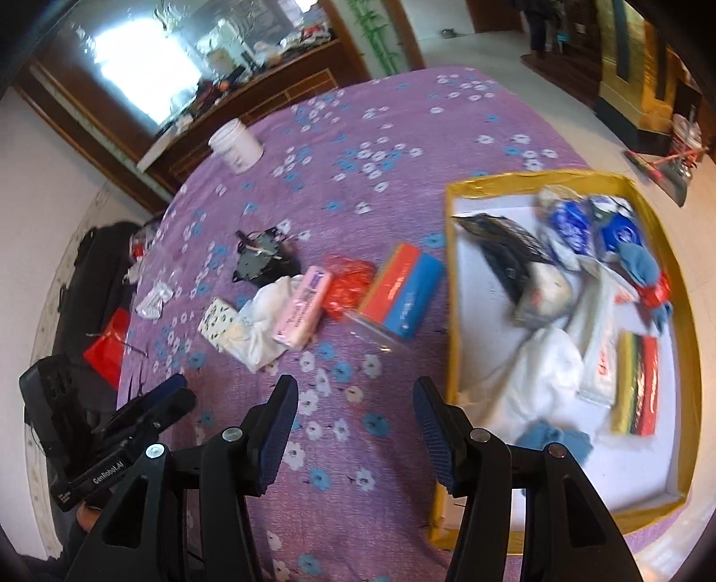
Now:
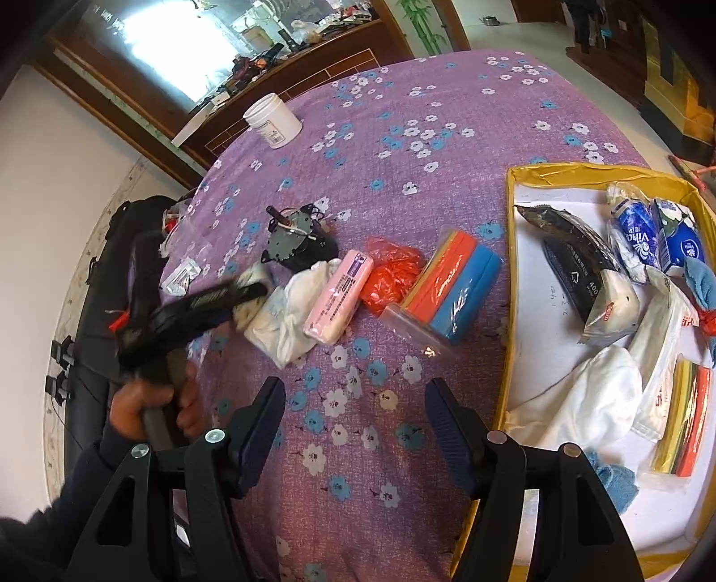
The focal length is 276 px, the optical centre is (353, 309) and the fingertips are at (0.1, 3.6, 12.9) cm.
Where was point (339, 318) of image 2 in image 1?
[303, 324]
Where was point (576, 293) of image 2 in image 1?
[513, 286]
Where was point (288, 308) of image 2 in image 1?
[256, 316]
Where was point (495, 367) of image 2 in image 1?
[445, 357]
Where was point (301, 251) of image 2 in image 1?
[268, 270]
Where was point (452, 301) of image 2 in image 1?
[402, 304]
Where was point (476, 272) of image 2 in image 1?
[422, 277]
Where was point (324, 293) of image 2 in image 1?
[288, 304]
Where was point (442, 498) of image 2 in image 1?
[412, 477]
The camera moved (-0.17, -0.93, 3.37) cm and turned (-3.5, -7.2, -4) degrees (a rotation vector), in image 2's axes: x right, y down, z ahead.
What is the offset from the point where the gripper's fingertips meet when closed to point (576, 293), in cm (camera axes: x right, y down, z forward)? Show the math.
In image 1: (513, 286)
Lens distortion: too large to triangulate
Depth ≈ 15.1 cm
Right of the camera ≈ 16.2 cm
Down from the camera ≈ -1.1 cm
Offset = (right, down, depth) - fingertips = (16.2, -1.1, 15.1) - (0.1, 3.6, 12.9) = (16.1, -4.7, 2.2) cm
Is that point where the fingertips would close? no
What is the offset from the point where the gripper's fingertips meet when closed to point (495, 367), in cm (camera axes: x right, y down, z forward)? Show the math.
In image 1: (445, 357)
Lens distortion: too large to triangulate
Depth ≈ 18.1 cm
Right of the camera ≈ 10.5 cm
Down from the camera ≈ 4.3 cm
Offset = (right, down, depth) - fingertips = (10.5, 4.3, 18.1) - (0.1, 3.6, 12.9) = (10.4, 0.7, 5.2) cm
Is that point where the fingertips would close? no
